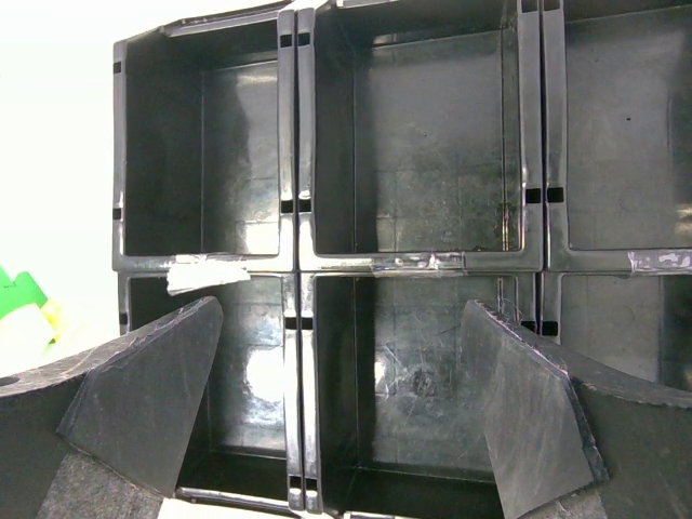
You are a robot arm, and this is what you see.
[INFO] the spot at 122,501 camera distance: 9 cm.
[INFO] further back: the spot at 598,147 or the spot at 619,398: The spot at 598,147.
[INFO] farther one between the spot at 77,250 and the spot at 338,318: The spot at 77,250.
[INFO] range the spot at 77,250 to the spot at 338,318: 25 cm.
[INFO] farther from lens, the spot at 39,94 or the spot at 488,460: The spot at 39,94.
